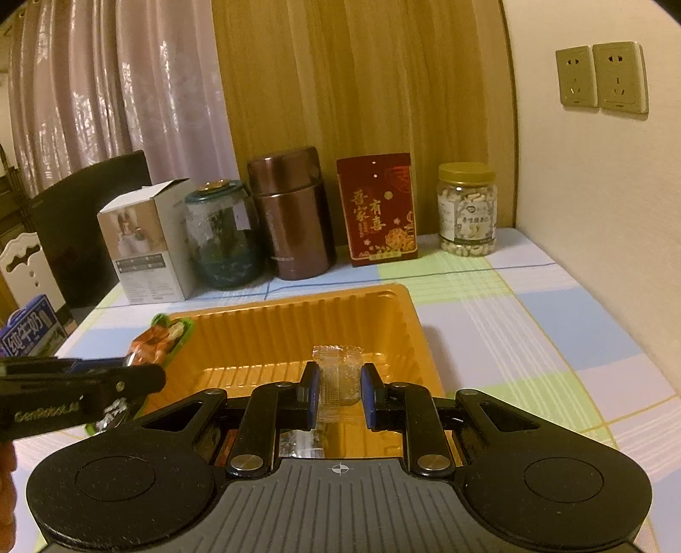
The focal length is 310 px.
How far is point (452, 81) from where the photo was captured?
42.1cm

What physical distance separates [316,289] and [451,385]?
0.822 feet

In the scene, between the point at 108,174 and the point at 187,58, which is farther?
the point at 187,58

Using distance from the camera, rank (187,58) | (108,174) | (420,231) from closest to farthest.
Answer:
(420,231) → (108,174) → (187,58)

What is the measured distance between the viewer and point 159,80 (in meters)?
1.04

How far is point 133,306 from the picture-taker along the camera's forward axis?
1.613 feet

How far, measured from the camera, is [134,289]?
0.47 meters

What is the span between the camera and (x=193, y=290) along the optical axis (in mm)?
504

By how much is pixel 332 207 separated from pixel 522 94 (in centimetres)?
40.0

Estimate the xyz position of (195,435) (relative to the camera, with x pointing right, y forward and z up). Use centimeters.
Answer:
(-3.2, 6.1, -3.2)

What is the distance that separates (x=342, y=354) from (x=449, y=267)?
35.2 cm

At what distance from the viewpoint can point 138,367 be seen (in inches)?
6.05

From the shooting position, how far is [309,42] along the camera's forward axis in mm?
392

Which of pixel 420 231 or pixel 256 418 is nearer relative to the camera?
pixel 256 418

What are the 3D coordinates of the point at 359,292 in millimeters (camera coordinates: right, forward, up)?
(19, 309, 1)

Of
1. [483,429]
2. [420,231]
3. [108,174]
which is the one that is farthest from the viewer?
[108,174]

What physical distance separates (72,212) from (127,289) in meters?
0.39

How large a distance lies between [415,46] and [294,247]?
1.282 feet

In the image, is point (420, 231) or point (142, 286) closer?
point (142, 286)

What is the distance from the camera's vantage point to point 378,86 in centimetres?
43.3

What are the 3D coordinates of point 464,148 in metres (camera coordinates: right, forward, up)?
(0.216, 0.482, 0.252)

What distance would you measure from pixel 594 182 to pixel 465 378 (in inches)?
12.28

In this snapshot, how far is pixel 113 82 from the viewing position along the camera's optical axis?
95.6 cm
